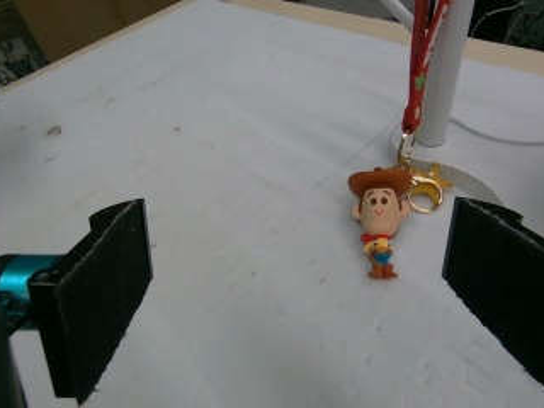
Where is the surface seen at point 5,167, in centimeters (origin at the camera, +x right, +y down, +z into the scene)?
(-27.8, -3.8, 37.4)

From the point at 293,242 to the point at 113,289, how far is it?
17.8cm

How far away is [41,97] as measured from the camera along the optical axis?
472 mm

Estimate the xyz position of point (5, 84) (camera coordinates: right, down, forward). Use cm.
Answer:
(-146.7, -66.1, 196.6)

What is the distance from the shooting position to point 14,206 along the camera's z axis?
1.067 ft

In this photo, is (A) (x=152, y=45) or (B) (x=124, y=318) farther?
(A) (x=152, y=45)

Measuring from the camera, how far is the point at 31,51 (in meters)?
1.967

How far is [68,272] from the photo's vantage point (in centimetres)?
6.5

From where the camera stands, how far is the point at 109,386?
20.4cm

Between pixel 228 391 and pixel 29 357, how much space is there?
0.428ft

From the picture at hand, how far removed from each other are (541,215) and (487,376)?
0.337 ft

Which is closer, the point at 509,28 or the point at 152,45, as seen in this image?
the point at 152,45

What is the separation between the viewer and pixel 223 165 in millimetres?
315

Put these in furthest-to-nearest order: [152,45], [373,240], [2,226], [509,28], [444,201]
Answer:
[509,28]
[152,45]
[2,226]
[444,201]
[373,240]

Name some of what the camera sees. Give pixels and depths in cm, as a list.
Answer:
- small cowboy figure keychain [378, 223]: 22.7 cm
- red lanyard [419, 63]: 20.8 cm

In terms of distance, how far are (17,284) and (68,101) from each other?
45.8 cm

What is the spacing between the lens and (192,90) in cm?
41.3

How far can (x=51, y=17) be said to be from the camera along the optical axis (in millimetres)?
1669
